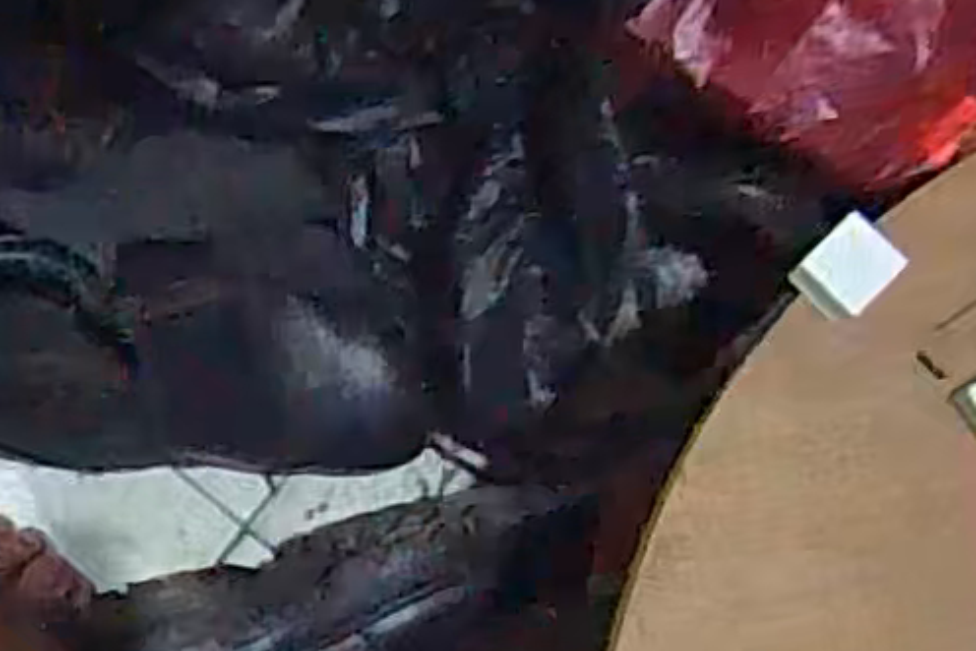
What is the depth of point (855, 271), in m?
0.396
